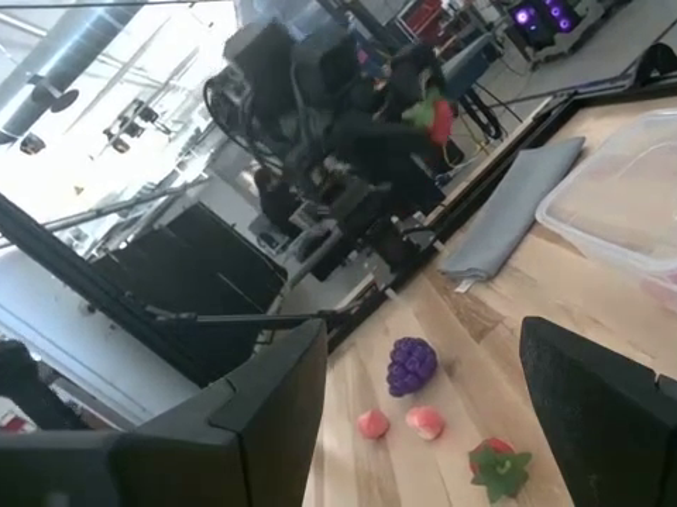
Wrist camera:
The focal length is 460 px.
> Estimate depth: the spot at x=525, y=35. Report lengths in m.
4.44 m
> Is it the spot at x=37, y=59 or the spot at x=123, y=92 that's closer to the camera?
the spot at x=37, y=59
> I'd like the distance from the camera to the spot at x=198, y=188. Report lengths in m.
4.66 m
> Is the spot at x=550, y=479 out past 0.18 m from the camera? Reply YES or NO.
YES
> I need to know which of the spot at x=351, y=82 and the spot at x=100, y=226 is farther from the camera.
the spot at x=100, y=226
